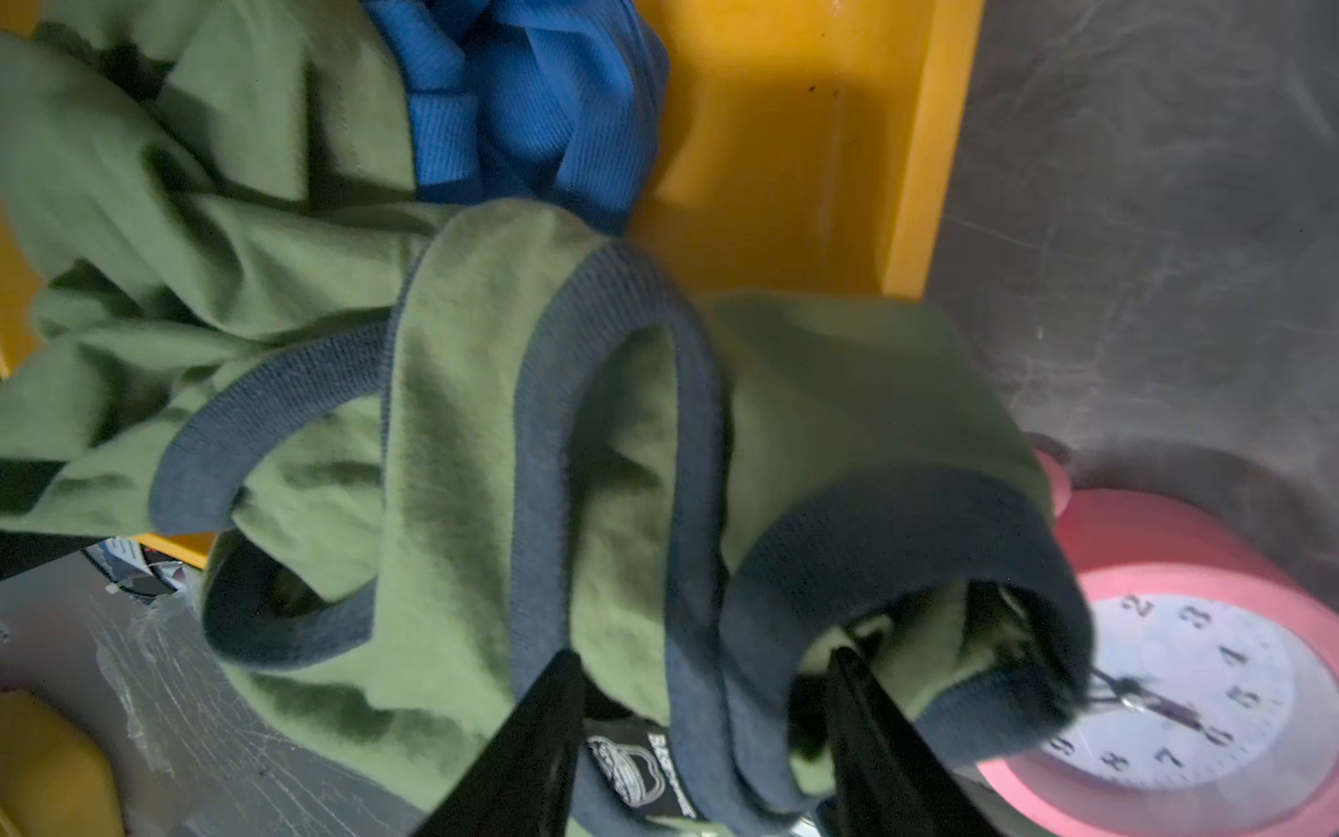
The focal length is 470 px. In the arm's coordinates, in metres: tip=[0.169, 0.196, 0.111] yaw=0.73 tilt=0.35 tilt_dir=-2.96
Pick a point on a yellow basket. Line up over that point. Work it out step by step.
Yellow basket: pixel (797, 190)
Where the gripper would land: (771, 467)
Offset right in the picture ≈ 0.004 m
Offset up in the picture ≈ 0.097 m
Picture right, in the arm's axes = (cos(yaw), sin(yaw)) = (cos(0.73), sin(0.73)) = (0.745, 0.667)
Picture up, in the arm's axes = (-sin(yaw), cos(yaw)) = (-0.667, 0.745)
Move = offset right × picture right + offset up × picture up = 0.004 × (0.745, 0.667) + 0.097 × (-0.667, 0.745) = (-0.062, 0.075) m
New position = tip + move = (0.169, 0.196) + (-0.062, 0.075) = (0.107, 0.271) m
Length of the move = √((-0.062)² + 0.075²) = 0.097 m
Lined up already (within 0.02 m)? 0.097 ≥ 0.02, so no
